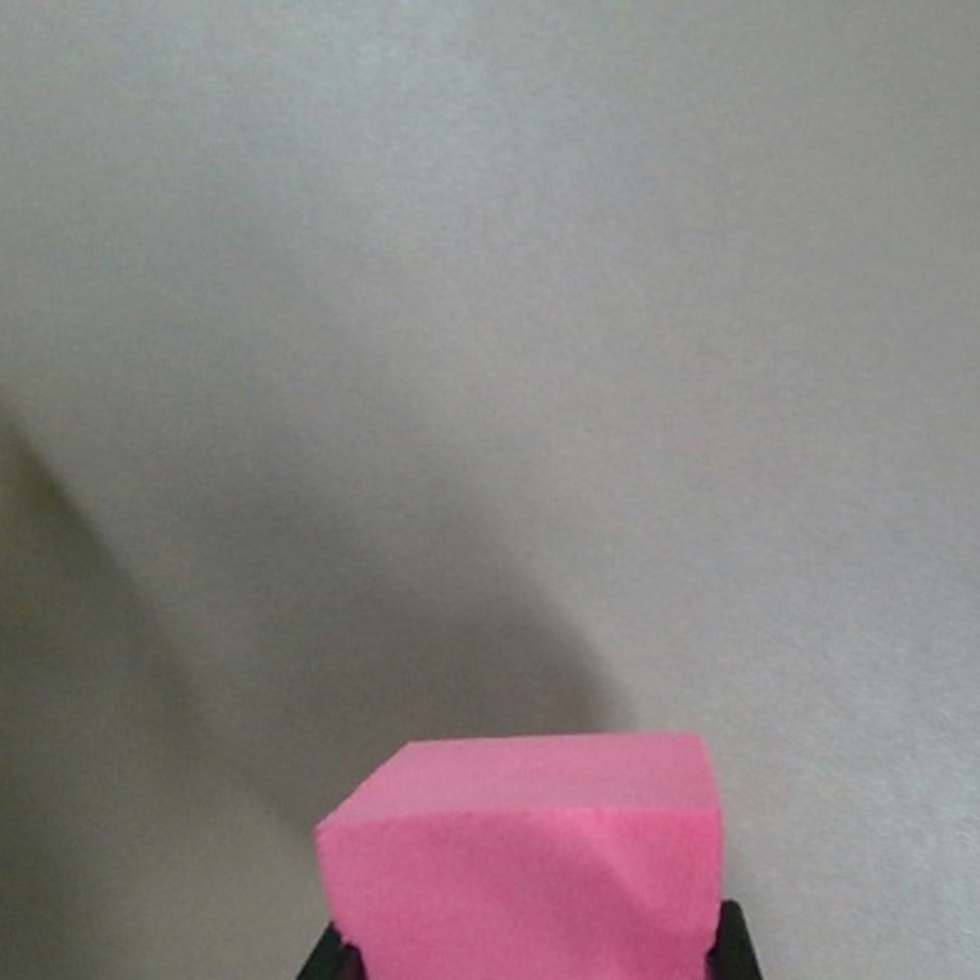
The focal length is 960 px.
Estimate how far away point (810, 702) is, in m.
0.240
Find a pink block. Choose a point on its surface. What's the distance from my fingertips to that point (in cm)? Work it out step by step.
Where the fingertips would meet: at (540, 944), depth ≈ 16.4 cm
Pink block: at (524, 889), depth ≈ 13.9 cm
Forward = object depth − fingertip depth = 13.9 − 16.4 = -2.5 cm
Right of the fingertips ≈ -0.1 cm
Down from the fingertips ≈ -1.7 cm
Straight-line distance = √(forward² + right² + down²) = √((-2.5)² + (-0.1)² + (-1.7)²) = 3.0 cm
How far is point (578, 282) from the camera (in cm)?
24.4
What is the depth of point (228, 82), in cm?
24.8
